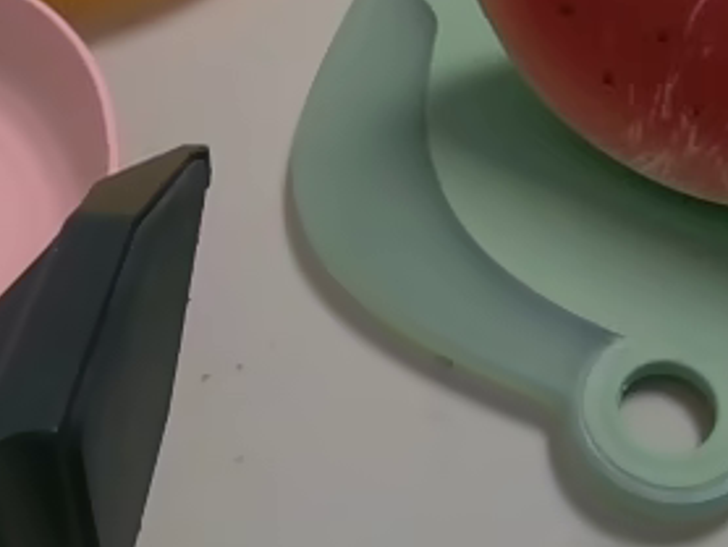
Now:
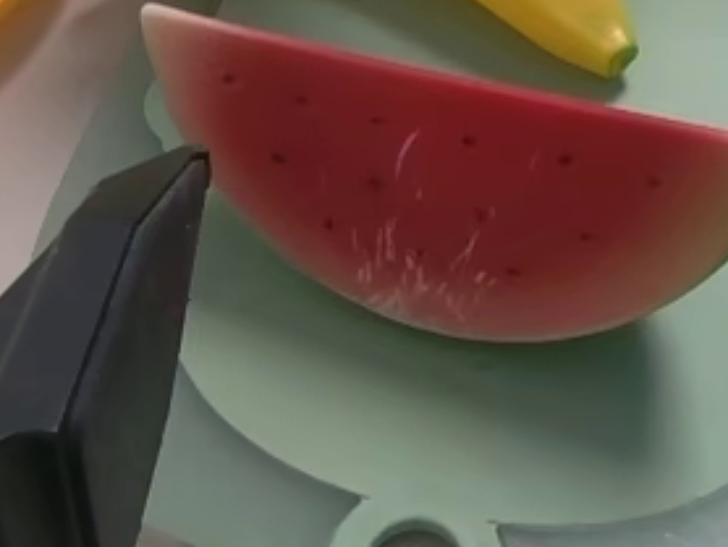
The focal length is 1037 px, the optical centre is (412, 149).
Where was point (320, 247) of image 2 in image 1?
[595, 101]
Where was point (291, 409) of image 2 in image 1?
[550, 253]
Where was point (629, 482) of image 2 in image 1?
out of view
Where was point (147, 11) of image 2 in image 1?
out of view
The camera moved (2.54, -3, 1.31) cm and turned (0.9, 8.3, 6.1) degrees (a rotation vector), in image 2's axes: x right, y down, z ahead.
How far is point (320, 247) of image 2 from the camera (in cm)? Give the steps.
In image 1: (595, 101)
Lens distortion: small
With the camera's turn undone = (595, 101) rotated by (-0.9, -8.3, -6.1) degrees = (438, 107)
Disparity in y = 107 - 247 = -140 px
Pixels from centre = 107 - 149 = -42 px
Depth = (focal length * move down - pixels from centre * move ahead) / disparity = (1037 * (-3) - (-42) * 1.31) / (-140) = (-3111 - (-55.02)) / (-140) = -3055.98 / (-140) = 21.8 cm
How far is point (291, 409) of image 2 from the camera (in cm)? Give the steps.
In image 1: (550, 253)
Lens distortion: small
With the camera's turn undone = (550, 253) rotated by (-0.9, -8.3, -6.1) degrees = (410, 261)
Disparity in y = 261 - 409 = -148 px
Pixels from centre = 261 - 149 = 112 px
Depth = (focal length * move down - pixels from centre * move ahead) / disparity = (1037 * (-3) - 112 * 1.31) / (-148) = (-3111 - 146.72) / (-148) = -3257.72 / (-148) = 22.0 cm
